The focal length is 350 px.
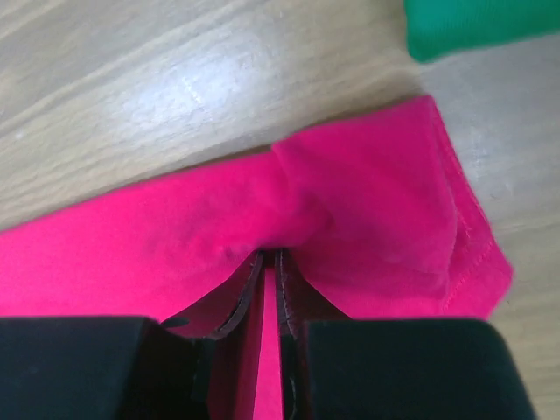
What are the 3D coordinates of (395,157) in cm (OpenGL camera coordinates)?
(4.0, 2.0, -12.1)

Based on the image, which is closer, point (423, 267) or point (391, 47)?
point (391, 47)

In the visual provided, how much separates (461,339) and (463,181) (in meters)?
0.11

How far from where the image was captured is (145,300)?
0.574 ft

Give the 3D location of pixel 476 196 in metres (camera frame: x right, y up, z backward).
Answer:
(0.072, 0.006, -0.127)

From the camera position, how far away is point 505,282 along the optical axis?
13.9cm

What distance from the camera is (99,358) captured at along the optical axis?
0.104 feet

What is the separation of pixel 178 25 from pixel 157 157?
0.05 meters

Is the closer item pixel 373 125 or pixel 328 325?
pixel 328 325

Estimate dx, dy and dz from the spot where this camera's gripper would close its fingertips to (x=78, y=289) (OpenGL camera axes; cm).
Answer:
(-10.3, -2.2, -3.4)

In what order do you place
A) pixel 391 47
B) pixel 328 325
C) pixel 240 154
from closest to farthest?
pixel 328 325
pixel 391 47
pixel 240 154

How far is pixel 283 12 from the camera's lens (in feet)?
0.37

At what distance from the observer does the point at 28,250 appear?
0.581 feet

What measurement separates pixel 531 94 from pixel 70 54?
0.539 feet

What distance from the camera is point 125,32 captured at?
0.12 meters

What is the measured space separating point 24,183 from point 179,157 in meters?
0.08

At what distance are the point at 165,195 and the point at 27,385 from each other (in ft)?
0.40

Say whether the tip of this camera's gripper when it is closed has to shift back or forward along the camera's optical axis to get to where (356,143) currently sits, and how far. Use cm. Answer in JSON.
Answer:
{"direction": "back", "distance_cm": 2.7}

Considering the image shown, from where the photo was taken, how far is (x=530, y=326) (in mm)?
147

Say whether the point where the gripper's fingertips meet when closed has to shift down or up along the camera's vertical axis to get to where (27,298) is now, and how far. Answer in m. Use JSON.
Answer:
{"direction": "down", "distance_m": 0.030}

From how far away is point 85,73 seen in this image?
133 millimetres

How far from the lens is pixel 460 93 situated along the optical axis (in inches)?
4.46

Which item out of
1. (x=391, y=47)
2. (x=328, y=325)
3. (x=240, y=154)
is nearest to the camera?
(x=328, y=325)

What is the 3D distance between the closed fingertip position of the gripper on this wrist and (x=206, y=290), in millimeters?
38

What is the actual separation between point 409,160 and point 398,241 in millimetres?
32

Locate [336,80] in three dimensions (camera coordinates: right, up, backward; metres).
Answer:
(0.019, 0.045, -0.119)
